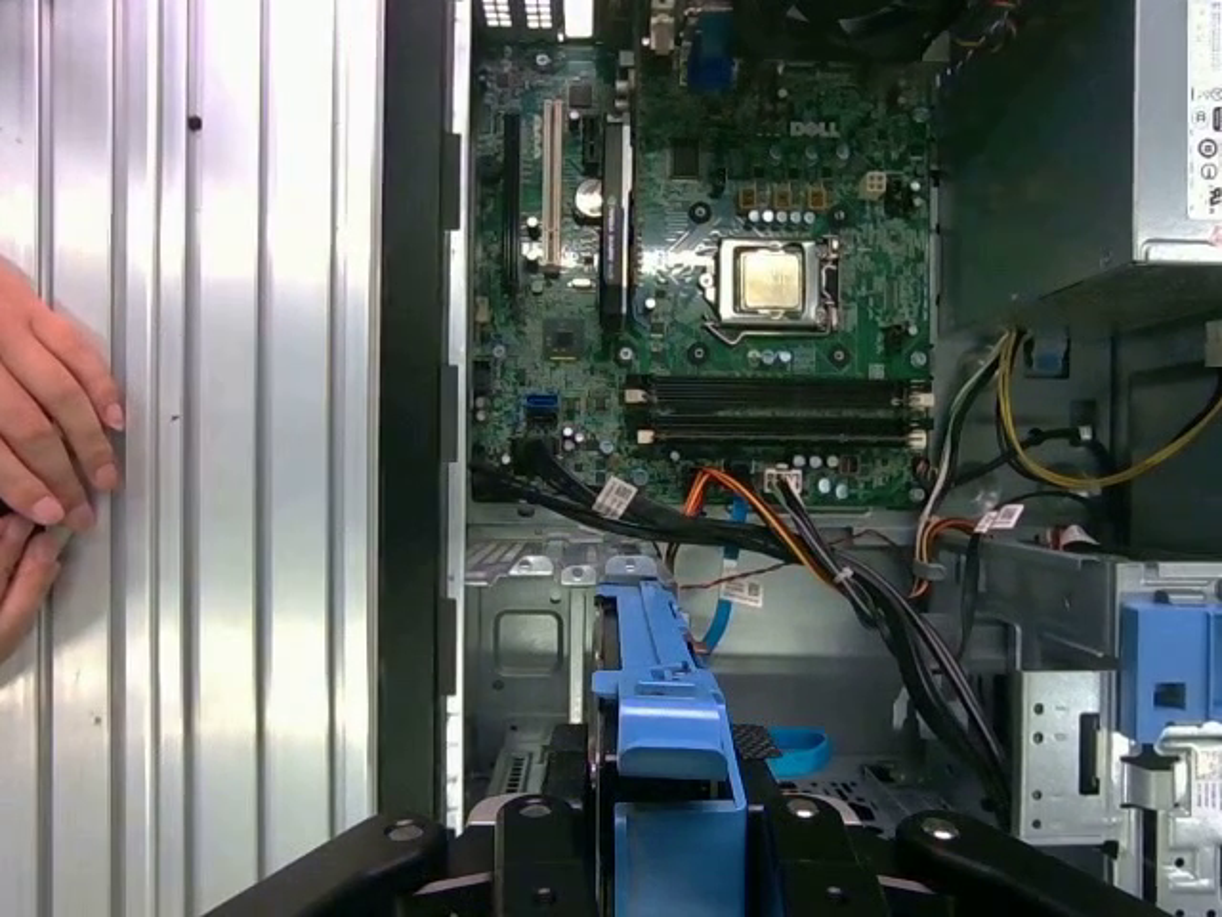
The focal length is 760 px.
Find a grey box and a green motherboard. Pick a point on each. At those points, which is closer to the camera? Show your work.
Grey box: at (1072, 230), depth: about 29.9 cm
Green motherboard: at (778, 237), depth: about 40.1 cm
Compare the depths: 29.9 < 40.1
Closer: grey box
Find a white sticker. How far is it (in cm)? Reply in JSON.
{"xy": [617, 491], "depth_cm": 32.9}
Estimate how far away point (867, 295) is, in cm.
40.6
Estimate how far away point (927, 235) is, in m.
0.407
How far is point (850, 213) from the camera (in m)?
0.405
